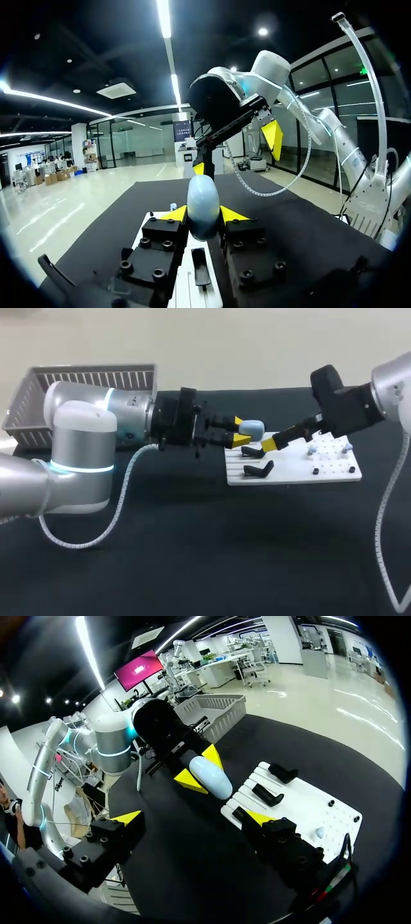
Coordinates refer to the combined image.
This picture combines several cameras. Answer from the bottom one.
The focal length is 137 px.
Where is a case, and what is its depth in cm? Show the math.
Location: (212, 775)
Edges: (192, 758), (231, 795)
Size in pixels = sqrt((231 - 192)^2 + (795 - 758)^2) = 54 px
Physical size ≈ 5.7 cm
Distance from the camera = focal length * physical size / size in pixels = 137 * 5.7 / 54 = 14.5 cm
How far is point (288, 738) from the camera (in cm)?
31.2
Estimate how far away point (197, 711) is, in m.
0.691
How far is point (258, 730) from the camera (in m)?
0.387
